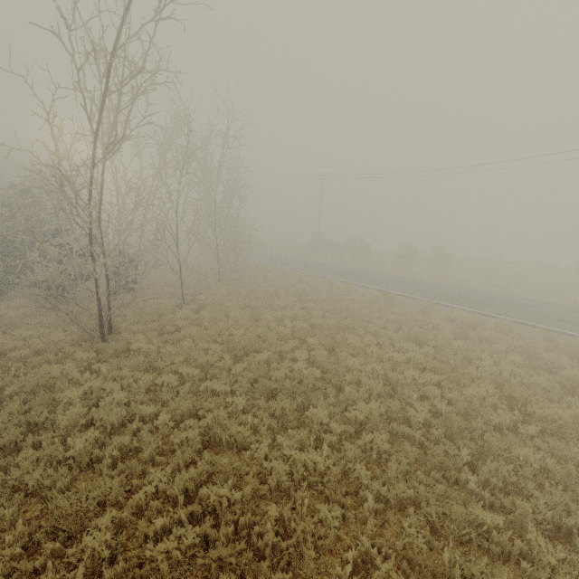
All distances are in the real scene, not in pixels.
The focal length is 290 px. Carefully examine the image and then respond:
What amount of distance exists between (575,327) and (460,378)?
989 cm

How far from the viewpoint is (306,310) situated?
1599cm

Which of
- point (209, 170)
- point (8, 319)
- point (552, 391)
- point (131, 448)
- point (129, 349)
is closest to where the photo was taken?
point (131, 448)

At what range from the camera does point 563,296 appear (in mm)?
21609

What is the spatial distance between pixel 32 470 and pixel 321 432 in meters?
5.31

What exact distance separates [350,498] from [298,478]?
3.27ft

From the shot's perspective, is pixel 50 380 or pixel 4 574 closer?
pixel 4 574

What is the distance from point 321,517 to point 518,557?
2887 millimetres

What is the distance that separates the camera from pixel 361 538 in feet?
14.3

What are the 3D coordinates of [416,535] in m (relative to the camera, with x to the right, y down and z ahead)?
(1.87, 3.62, 4.27)

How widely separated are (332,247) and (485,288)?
2179cm

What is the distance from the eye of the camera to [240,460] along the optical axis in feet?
18.8

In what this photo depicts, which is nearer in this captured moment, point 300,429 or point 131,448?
point 131,448

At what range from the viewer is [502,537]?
185 inches

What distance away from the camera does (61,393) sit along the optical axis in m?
7.66

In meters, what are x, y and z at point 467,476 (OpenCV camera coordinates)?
(3.41, 3.58, 5.55)

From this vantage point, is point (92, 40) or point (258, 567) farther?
point (92, 40)

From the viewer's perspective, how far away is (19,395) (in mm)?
7320

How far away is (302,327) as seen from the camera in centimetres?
1223

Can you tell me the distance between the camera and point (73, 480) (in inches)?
216

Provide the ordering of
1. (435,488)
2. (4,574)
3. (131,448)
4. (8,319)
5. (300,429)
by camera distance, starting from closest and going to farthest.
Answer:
(4,574) < (435,488) < (131,448) < (300,429) < (8,319)
